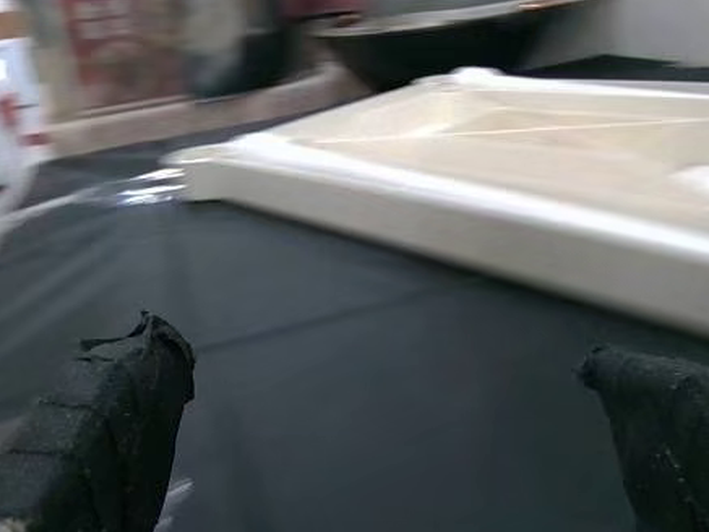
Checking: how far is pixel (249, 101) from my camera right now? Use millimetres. 1132 millimetres.
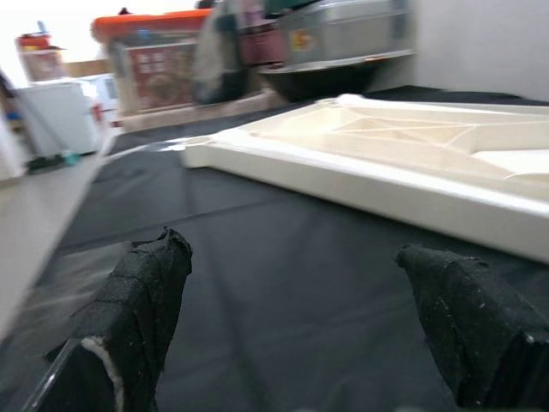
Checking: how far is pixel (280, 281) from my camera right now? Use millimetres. 251 millimetres.
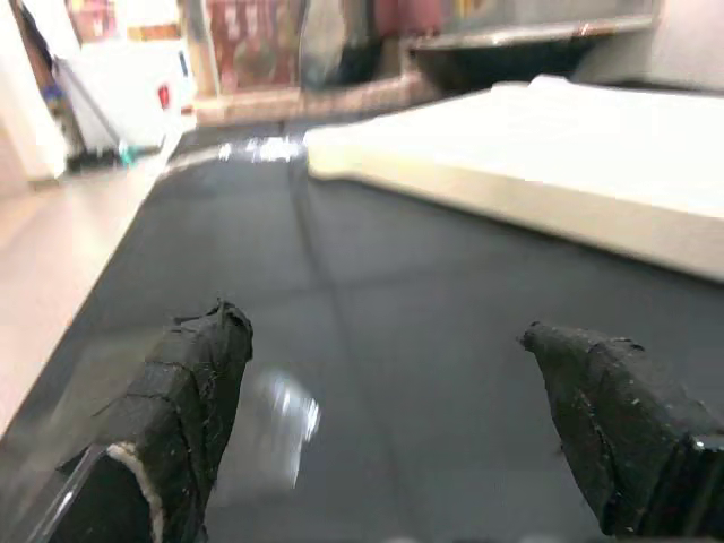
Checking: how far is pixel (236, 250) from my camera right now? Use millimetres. 317 millimetres.
